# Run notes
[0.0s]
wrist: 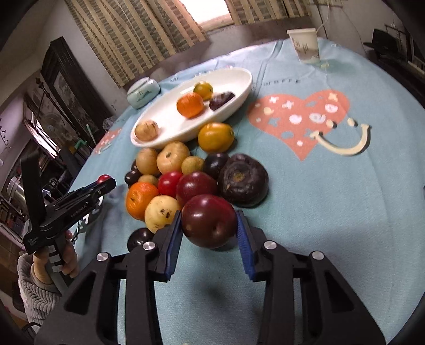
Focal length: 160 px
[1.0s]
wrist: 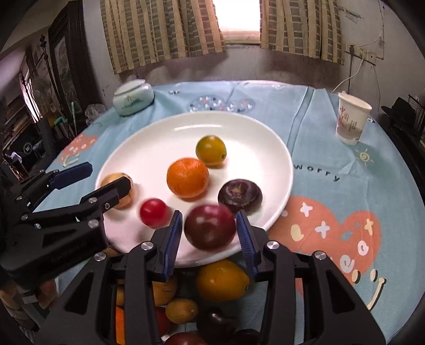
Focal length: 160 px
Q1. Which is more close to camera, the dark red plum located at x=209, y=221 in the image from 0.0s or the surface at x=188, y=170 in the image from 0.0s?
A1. the dark red plum located at x=209, y=221 in the image from 0.0s

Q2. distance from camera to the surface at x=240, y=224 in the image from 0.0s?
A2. 10.1 cm

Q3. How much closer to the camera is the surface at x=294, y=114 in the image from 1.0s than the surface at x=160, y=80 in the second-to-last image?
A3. 82.9 cm

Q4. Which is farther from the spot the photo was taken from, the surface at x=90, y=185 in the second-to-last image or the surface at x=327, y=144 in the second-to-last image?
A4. the surface at x=90, y=185 in the second-to-last image

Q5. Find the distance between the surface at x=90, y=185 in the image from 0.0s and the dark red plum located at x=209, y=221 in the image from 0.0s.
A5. 22.2 cm

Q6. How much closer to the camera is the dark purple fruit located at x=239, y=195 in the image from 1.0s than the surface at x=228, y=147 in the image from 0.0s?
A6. 3.7 cm

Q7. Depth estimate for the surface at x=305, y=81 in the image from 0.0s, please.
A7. 21.7 cm

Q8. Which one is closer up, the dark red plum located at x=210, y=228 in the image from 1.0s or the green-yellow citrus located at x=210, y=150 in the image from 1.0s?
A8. the dark red plum

